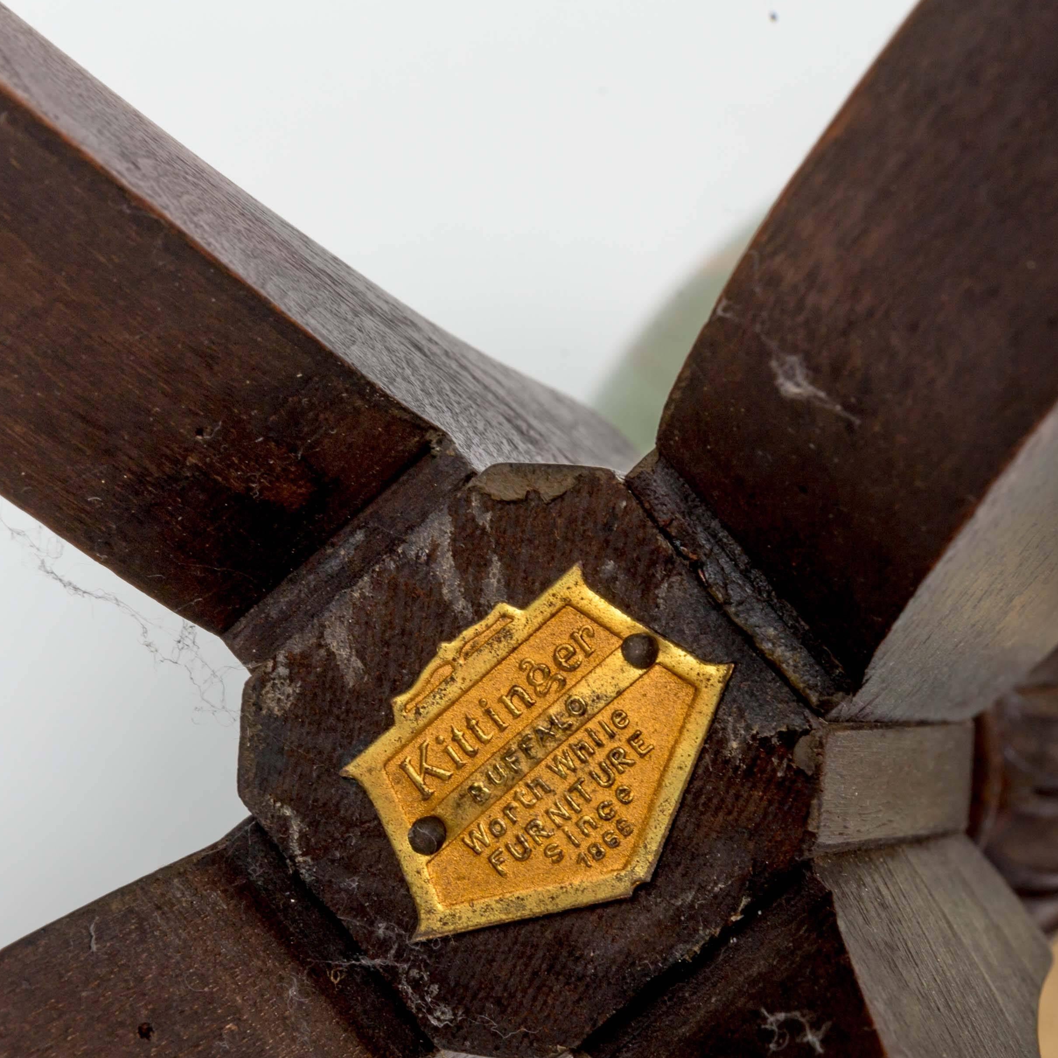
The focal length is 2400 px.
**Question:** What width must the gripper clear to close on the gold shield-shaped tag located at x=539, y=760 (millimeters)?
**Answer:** About 33 millimeters.

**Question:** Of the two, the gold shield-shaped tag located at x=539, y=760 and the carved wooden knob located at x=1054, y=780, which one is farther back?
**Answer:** The carved wooden knob.

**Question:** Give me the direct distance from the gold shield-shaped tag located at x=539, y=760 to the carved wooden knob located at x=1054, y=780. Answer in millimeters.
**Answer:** About 132 millimeters.

